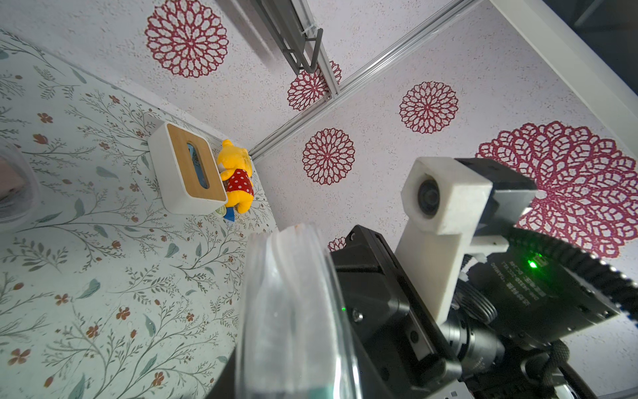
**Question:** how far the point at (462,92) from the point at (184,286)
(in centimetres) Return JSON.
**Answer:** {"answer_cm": 90}

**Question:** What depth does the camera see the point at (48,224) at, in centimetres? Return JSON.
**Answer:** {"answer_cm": 27}

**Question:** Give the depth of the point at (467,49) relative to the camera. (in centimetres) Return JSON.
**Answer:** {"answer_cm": 71}

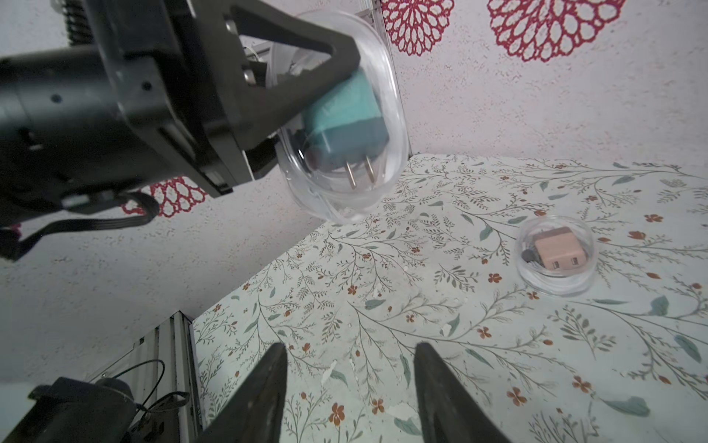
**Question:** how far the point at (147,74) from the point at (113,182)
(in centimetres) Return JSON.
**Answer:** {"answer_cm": 5}

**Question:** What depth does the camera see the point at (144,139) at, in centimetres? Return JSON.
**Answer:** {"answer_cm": 8}

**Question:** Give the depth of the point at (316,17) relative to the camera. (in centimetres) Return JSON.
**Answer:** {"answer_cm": 13}

